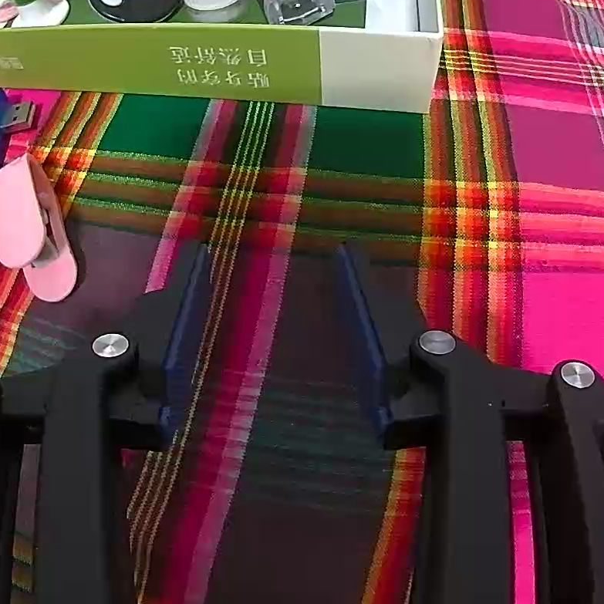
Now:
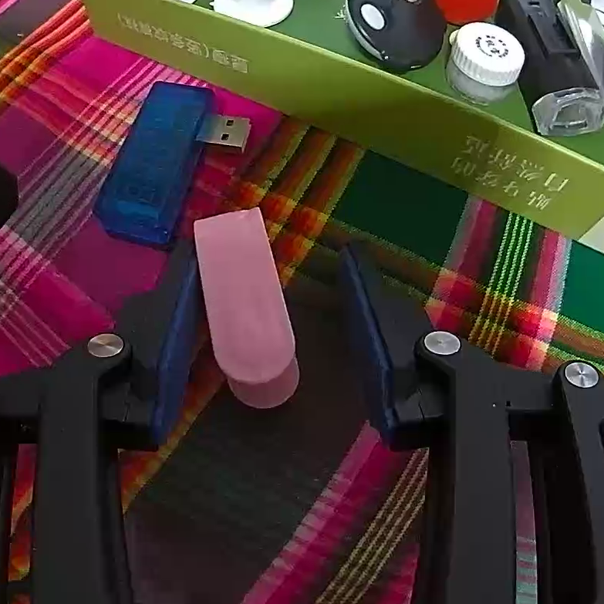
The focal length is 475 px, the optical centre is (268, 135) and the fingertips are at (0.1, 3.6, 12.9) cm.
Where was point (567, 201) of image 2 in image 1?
[278, 69]
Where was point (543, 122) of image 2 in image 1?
[274, 21]
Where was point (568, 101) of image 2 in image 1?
out of view
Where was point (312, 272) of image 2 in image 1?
[89, 195]
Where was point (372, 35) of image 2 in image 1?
[110, 10]
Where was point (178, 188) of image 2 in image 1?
out of view
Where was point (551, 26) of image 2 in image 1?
out of view
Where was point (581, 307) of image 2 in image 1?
[334, 157]
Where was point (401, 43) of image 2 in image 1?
[139, 7]
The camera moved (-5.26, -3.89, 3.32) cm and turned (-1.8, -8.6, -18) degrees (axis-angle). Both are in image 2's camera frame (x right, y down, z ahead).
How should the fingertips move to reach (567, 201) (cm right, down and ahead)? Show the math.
Match in image 1: (278, 69)
Lens distortion: too large to triangulate
Estimated depth ≈ 11.6 cm
Right of the camera ≈ 8.6 cm
Down from the camera ≈ 1.9 cm
Offset = (right, down, depth) - fingertips = (8.6, 1.9, 11.6) - (0.1, 3.6, 12.9) = (8.5, -1.7, -1.3) cm
If I closed now, would that point be between the fingertips? no
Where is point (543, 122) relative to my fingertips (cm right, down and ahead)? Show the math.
Match in image 1: (274, 21)
Lens distortion: too large to triangulate
Estimated depth ≈ 14.7 cm
Right of the camera ≈ 9.7 cm
Down from the camera ≈ -0.5 cm
Offset = (right, down, depth) - fingertips = (9.7, -0.5, 14.7) - (0.1, 3.6, 12.9) = (9.6, -4.1, 1.8) cm
If I closed now, would that point be between the fingertips? no
